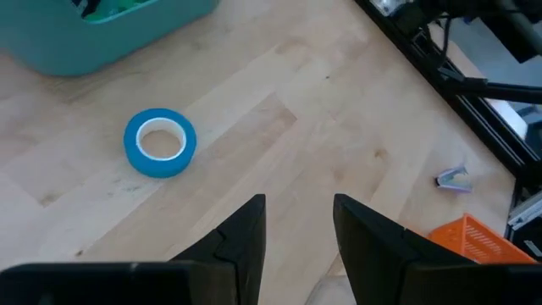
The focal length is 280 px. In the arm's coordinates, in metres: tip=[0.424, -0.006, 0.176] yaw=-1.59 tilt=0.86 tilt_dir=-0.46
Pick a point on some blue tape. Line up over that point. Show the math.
Blue tape: at (159, 141)
Where the gripper would land: (200, 242)
Gap right in the picture: about -0.050 m
Gap up in the picture: about 0.093 m
Picture right, in the arm's axes = (cos(yaw), sin(yaw)) = (cos(-1.59), sin(-1.59)) = (-0.019, -1.000)
Picture up, in the arm's axes = (-sin(yaw), cos(yaw)) = (1.000, -0.019)
Move = gap right * picture right + gap up * picture up = -0.050 * (-0.019, -1.000) + 0.093 * (1.000, -0.019) = (0.094, 0.048) m
New position = tip + move = (0.424, -0.006) + (0.094, 0.048) = (0.518, 0.042) m
Distance to move = sqrt(0.094^2 + 0.048^2) = 0.106 m
Lined up already (within 0.02 m)? 0.106 >= 0.02, so no
